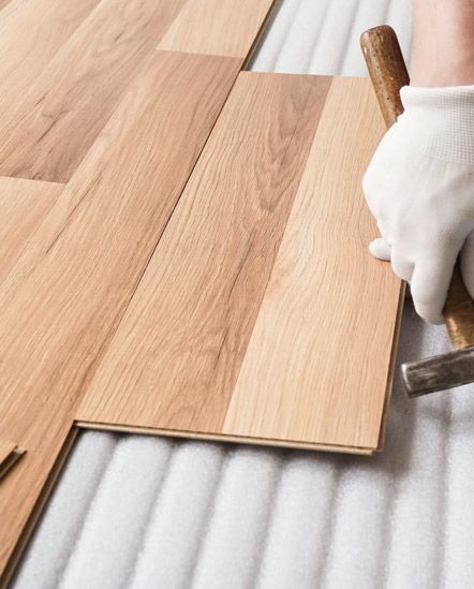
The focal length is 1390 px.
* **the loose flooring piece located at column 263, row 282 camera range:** 109.1 centimetres
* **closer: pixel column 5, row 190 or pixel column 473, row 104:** pixel column 473, row 104
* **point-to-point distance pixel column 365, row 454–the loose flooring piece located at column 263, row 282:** 20.1 centimetres
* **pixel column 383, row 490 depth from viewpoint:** 93.4 centimetres
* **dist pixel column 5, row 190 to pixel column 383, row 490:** 48.2 centimetres
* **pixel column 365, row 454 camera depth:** 94.2 centimetres
